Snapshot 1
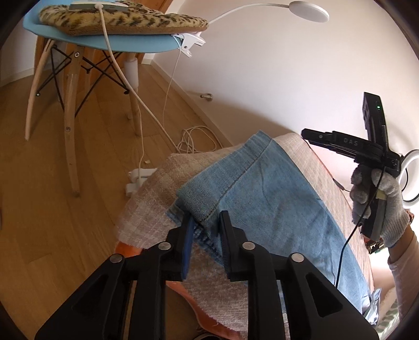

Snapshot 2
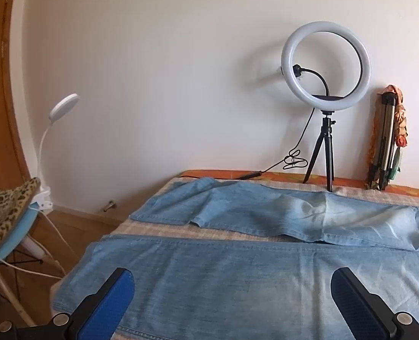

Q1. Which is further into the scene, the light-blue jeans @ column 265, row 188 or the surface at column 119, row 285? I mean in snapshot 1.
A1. the light-blue jeans @ column 265, row 188

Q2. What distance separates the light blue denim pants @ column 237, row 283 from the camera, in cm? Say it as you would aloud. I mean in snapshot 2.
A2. thirty-three centimetres

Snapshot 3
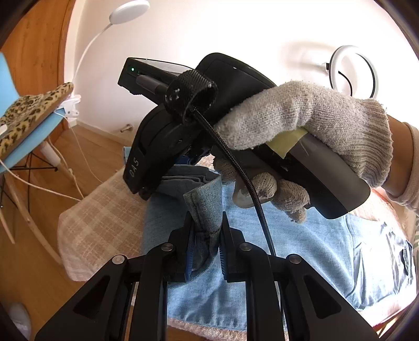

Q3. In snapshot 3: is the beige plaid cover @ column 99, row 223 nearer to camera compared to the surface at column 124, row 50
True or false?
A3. true

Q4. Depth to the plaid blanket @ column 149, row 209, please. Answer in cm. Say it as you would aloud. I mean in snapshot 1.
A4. fifteen centimetres

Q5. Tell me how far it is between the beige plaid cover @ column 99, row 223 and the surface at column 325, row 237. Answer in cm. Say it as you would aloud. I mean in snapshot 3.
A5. thirty-five centimetres

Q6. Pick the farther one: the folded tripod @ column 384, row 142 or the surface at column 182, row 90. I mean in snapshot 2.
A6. the surface at column 182, row 90

